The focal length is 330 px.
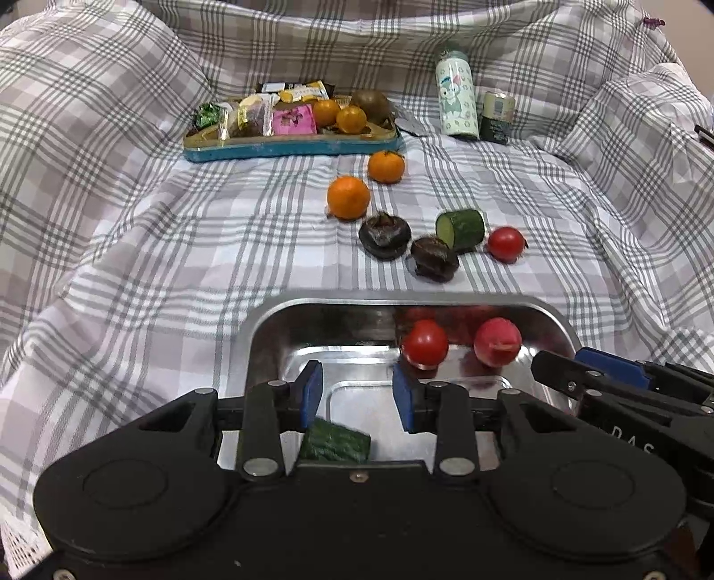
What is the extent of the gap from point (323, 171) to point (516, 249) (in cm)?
23.5

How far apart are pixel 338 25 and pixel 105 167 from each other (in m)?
0.42

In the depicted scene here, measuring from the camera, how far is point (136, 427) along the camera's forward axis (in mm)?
66

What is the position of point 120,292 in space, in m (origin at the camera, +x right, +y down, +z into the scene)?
(-0.199, 0.000, 0.224)

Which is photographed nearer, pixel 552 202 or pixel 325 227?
pixel 325 227

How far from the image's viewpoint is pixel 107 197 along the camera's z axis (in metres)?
0.32

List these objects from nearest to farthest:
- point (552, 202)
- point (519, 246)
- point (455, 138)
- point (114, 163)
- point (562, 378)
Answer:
point (562, 378)
point (519, 246)
point (114, 163)
point (552, 202)
point (455, 138)

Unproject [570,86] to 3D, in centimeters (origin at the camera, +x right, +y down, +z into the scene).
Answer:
(38.2, -37.4, 43.4)

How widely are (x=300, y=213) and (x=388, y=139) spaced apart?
0.18 metres

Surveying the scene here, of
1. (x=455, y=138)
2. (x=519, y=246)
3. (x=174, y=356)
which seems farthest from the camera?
(x=455, y=138)

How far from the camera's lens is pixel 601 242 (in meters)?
0.32

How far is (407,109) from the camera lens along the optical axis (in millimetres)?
550

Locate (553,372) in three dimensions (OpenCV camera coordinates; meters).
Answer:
(0.104, 0.044, 0.155)

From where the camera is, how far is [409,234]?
286 millimetres

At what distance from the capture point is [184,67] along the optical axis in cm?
42.0

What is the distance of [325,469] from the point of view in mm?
60

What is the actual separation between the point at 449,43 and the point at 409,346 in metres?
0.55

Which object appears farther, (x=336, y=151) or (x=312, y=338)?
(x=336, y=151)

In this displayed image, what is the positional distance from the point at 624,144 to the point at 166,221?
64.1cm

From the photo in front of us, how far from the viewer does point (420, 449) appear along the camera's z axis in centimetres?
20.2

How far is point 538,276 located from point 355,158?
0.27m

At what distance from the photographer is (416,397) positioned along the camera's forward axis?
0.11 m
